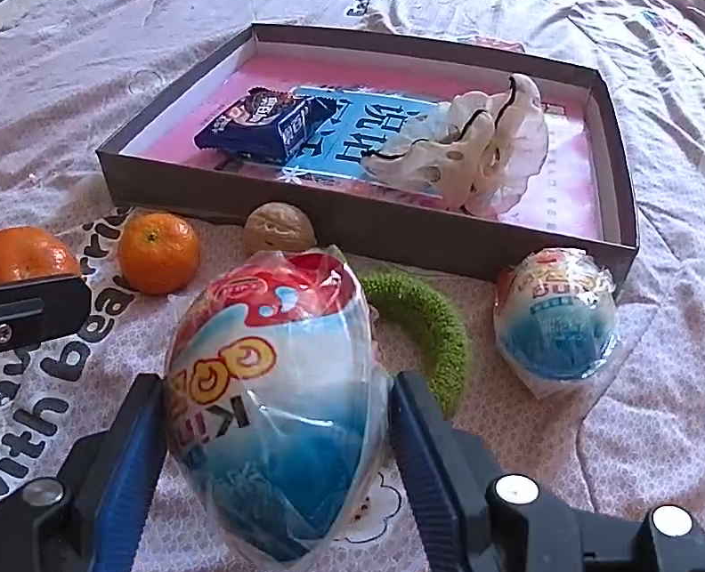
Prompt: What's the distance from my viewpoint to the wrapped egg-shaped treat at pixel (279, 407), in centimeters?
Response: 9.3 cm

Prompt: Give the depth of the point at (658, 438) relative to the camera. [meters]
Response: 0.198 m

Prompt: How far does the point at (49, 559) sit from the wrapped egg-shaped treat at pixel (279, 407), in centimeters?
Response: 4.6 cm

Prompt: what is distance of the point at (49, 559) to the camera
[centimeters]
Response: 6.2 cm

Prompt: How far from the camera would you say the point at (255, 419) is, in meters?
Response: 0.092 m

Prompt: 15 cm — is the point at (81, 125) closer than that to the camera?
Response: no

